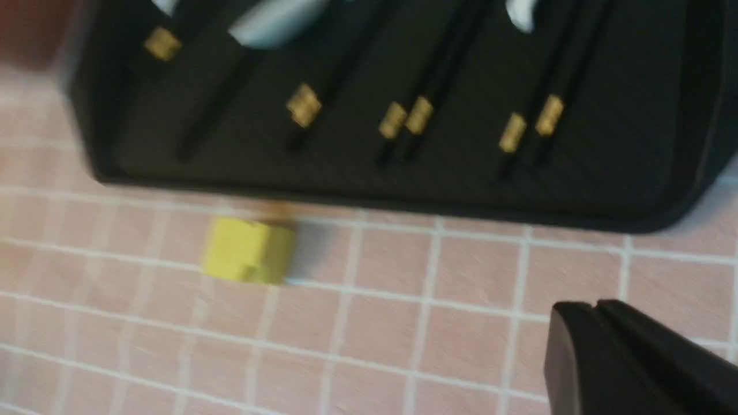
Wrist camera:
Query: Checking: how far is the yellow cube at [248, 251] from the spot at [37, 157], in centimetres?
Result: 24.3 cm
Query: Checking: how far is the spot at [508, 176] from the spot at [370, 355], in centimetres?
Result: 13.0 cm
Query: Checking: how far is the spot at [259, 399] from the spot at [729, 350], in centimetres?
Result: 25.4 cm
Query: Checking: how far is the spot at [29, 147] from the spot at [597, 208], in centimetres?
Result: 43.3 cm
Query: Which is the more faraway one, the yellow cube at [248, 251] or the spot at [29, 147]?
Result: the spot at [29, 147]
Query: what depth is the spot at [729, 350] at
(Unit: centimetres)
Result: 24.4 cm
